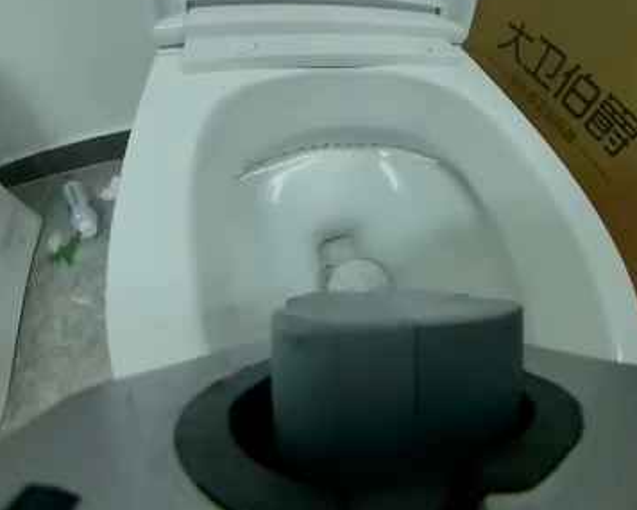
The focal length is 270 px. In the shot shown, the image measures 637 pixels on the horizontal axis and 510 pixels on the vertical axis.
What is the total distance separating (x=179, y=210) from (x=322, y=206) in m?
0.234

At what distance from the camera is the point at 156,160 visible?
167 millimetres

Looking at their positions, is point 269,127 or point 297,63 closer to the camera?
point 297,63

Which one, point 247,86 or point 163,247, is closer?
point 163,247

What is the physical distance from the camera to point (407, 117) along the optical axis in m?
0.274

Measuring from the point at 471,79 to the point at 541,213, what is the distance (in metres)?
0.178

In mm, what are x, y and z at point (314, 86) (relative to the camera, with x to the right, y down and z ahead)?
(-10, -169, 242)

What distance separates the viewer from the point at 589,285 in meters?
0.135

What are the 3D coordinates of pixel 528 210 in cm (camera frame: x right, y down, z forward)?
(18.0, -3.2, 18.7)

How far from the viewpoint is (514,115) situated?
0.673 ft

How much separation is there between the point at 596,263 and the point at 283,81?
31.1cm

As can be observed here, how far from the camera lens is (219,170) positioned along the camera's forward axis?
215 millimetres

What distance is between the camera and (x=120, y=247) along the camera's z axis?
14.1 centimetres

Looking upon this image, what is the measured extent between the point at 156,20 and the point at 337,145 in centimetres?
25.2

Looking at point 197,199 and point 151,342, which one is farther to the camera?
point 197,199

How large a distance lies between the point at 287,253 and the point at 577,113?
519mm

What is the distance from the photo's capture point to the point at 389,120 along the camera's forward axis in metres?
0.284

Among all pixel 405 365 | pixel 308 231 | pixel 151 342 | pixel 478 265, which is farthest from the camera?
pixel 308 231

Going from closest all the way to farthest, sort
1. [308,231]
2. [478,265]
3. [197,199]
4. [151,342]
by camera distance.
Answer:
[151,342] → [197,199] → [478,265] → [308,231]

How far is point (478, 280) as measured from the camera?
0.905 feet

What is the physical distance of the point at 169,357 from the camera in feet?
0.399

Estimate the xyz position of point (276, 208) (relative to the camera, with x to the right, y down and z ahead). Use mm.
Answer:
(-52, -56, 331)

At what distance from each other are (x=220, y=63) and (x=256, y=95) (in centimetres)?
4.6
